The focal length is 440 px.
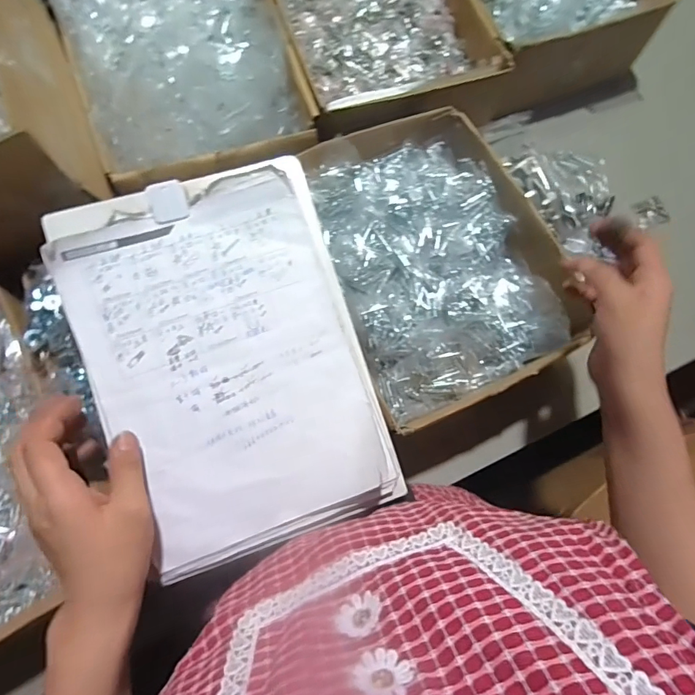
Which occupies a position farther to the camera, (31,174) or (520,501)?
(520,501)

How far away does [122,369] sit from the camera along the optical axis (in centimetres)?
36.9

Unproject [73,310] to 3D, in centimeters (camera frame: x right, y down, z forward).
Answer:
(-22.7, -3.1, 36.6)

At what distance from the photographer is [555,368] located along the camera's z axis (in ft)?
1.782

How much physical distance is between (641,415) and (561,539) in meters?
0.165

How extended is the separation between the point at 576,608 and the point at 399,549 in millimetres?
101

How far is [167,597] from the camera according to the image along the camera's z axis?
52.9cm

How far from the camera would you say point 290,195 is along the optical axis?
396 millimetres

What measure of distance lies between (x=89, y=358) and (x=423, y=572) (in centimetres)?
30.7

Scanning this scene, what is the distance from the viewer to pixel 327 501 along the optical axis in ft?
1.188

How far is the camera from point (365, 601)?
24.6 centimetres

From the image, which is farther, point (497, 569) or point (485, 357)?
point (485, 357)

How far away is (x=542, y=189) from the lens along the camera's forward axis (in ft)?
1.892

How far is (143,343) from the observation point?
373 millimetres

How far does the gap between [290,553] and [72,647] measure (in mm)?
149

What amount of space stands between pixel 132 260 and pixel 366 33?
0.473m

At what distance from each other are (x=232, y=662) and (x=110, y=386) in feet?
0.768

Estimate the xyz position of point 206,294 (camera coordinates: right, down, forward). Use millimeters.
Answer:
(-123, -46, 384)

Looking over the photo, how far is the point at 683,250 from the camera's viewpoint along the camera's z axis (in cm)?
66.6

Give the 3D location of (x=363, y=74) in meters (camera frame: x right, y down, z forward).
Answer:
(0.022, -0.372, 0.600)

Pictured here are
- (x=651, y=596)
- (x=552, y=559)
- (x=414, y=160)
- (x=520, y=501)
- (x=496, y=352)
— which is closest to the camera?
(x=651, y=596)

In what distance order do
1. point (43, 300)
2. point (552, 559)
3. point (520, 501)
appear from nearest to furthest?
point (552, 559) < point (43, 300) < point (520, 501)

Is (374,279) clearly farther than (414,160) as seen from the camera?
No
